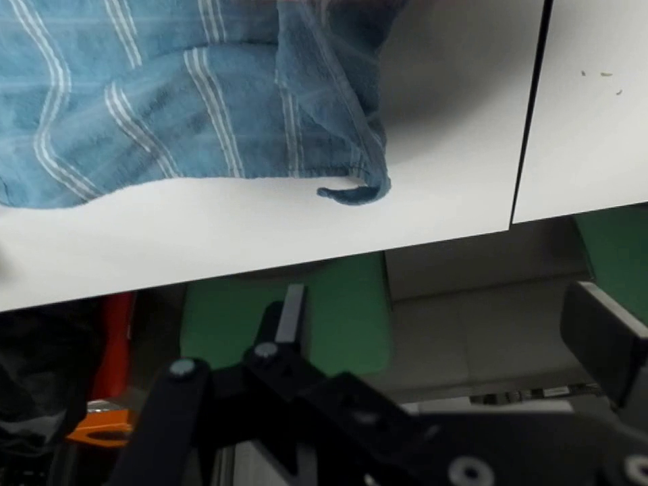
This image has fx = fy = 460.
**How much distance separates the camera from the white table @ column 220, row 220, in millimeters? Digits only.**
510

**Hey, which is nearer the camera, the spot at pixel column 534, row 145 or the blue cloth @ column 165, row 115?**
blue cloth @ column 165, row 115

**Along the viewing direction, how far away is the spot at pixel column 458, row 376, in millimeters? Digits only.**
1391

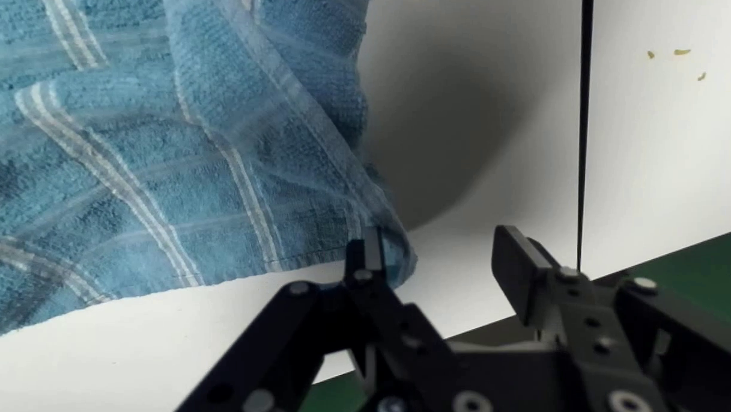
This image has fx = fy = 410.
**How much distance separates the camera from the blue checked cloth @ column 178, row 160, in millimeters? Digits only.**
206

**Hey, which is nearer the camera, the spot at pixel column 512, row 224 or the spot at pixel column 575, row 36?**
spot at pixel column 575, row 36

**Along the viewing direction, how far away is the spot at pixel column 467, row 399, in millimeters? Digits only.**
74

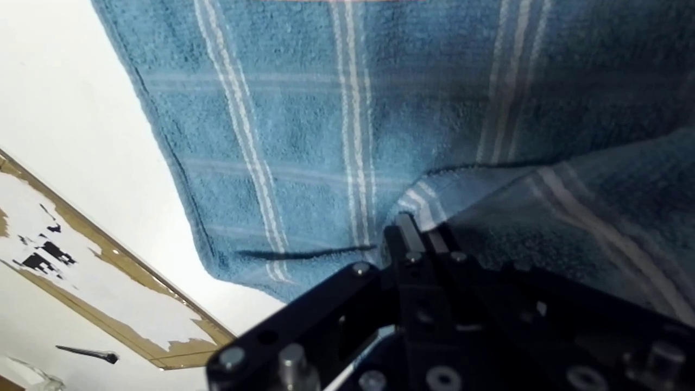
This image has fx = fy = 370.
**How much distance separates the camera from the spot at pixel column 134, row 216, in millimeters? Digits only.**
270

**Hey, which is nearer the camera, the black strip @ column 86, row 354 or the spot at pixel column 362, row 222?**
spot at pixel column 362, row 222

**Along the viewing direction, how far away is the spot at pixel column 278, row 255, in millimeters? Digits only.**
239

